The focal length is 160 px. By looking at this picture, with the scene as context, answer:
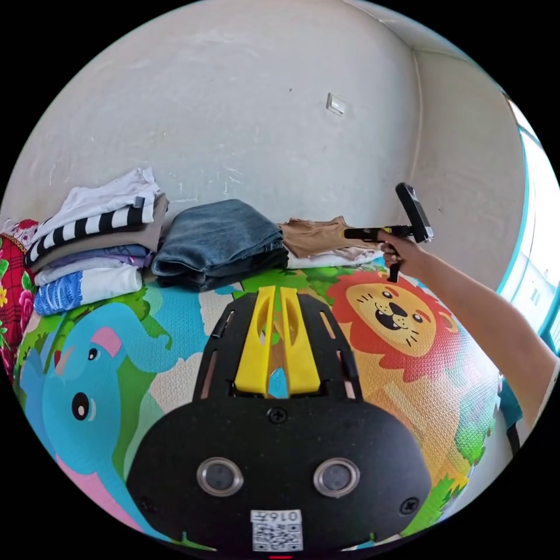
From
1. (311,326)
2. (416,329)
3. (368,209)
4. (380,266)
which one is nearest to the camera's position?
(311,326)

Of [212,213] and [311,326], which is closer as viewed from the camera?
[311,326]

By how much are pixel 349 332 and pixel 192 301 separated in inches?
14.04

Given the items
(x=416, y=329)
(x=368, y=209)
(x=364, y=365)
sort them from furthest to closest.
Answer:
(x=368, y=209)
(x=416, y=329)
(x=364, y=365)

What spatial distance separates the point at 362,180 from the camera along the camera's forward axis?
936mm

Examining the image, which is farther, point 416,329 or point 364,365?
point 416,329

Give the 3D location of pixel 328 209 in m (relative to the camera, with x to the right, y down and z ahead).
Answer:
(0.298, -0.485, 0.954)

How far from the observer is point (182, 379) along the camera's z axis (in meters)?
0.20

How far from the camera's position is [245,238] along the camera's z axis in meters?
0.41

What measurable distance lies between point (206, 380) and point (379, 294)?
1.679ft

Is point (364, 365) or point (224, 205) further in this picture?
point (224, 205)

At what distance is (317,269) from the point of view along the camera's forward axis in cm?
54.4

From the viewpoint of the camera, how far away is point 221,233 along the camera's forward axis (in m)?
0.42

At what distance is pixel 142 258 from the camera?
1.147 feet

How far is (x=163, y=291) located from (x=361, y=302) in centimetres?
52.3

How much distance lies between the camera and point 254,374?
65 mm

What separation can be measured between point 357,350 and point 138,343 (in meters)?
0.42

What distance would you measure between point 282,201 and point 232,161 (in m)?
0.33

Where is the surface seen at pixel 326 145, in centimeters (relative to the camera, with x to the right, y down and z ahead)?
(25.3, -78.3, 70.0)

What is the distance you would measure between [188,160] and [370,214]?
1.30m

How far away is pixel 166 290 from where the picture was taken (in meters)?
0.36

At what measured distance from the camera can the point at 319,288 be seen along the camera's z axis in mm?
450

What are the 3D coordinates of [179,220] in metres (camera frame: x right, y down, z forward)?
(-0.367, -0.234, 0.499)
